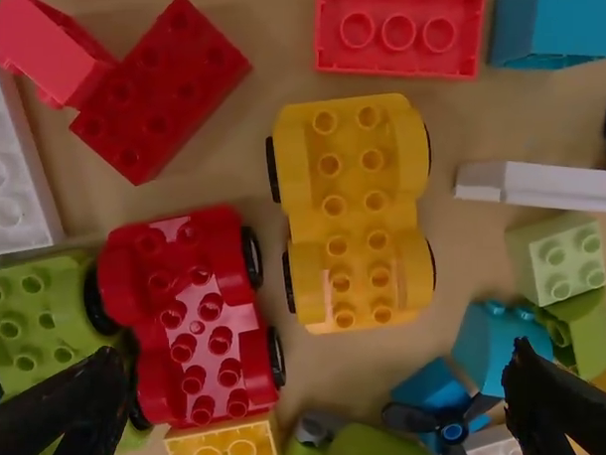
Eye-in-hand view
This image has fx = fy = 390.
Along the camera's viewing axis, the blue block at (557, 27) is 0.135 m out.
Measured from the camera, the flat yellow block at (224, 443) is 0.175 m away.
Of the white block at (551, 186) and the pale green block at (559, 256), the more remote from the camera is the pale green block.
